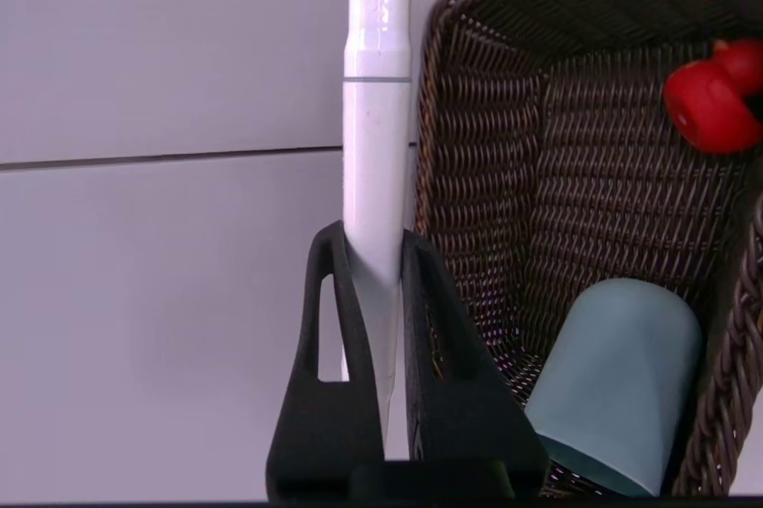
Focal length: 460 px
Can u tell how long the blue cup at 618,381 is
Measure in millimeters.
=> 116 mm
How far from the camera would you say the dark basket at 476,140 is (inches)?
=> 12.4 in
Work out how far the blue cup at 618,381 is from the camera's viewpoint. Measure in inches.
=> 9.1 in
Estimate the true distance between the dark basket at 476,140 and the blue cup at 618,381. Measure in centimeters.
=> 17.4 cm
